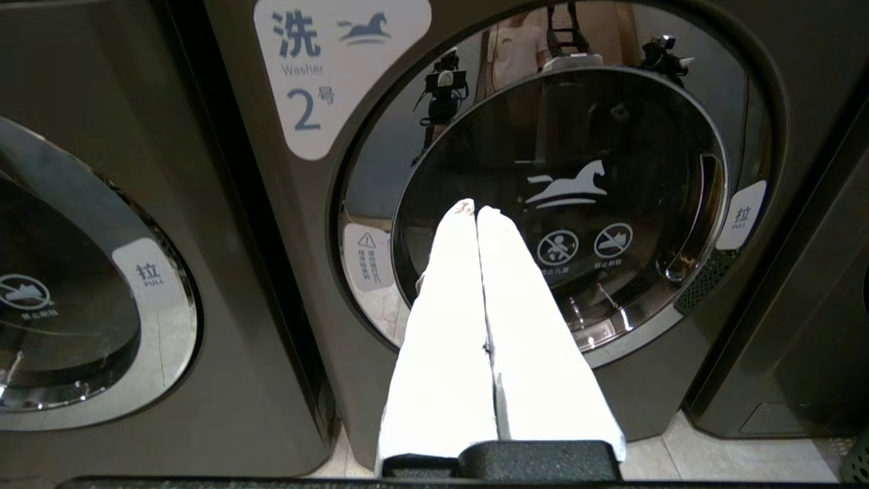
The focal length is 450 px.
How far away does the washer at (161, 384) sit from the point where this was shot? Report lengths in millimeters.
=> In this image, the depth of the washer at (161, 384) is roughly 634 mm.
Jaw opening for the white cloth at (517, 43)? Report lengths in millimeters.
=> A grasp on the white cloth at (517, 43) requires a jaw opening of about 46 mm.
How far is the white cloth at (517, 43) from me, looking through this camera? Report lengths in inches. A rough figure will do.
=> In camera coordinates, the white cloth at (517, 43) has a depth of 16 in.
